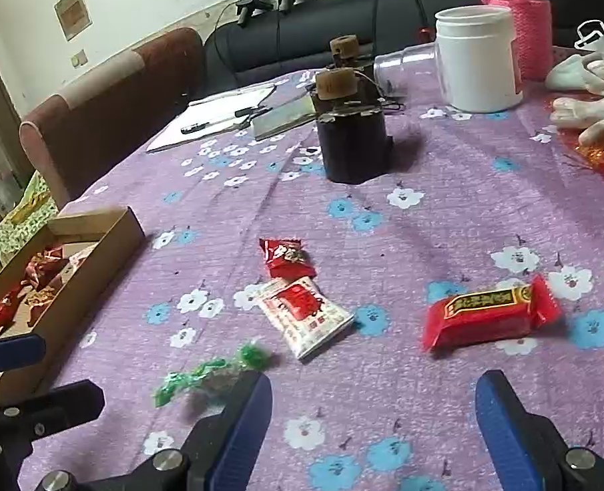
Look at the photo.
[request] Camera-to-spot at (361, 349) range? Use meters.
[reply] 0.209m
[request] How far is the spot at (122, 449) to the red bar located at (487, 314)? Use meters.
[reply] 0.218m
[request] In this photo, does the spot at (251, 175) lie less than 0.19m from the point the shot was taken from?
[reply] No
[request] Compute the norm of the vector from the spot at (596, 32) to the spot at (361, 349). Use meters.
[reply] 1.352m
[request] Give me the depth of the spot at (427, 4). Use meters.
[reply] 1.204m
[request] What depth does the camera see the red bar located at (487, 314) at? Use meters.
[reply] 0.177m
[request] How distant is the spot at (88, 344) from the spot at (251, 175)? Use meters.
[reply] 0.231m
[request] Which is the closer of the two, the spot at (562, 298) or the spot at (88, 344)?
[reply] The spot at (562, 298)
